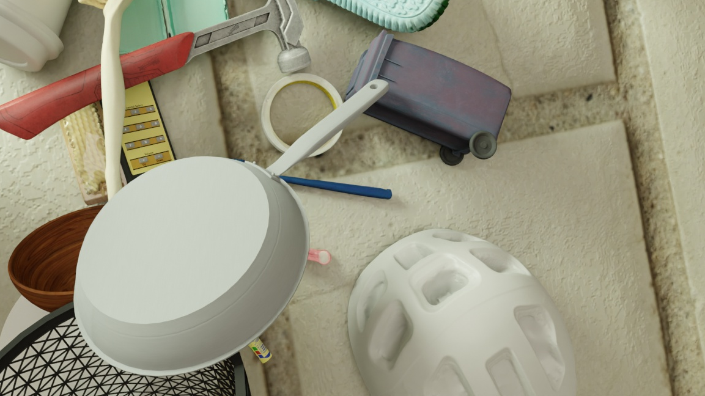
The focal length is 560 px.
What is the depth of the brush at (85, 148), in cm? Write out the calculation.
Edge pixels: (78, 110), (105, 201)
Physical size parallel to the image plane ≈ 9.8 cm
Size in the image = √((105 − 78)² + (201 − 110)²) = 95 px
Distance = focal length × physical size ÷ size in the image = 560 × 9.8 ÷ 95 = 57.8 cm
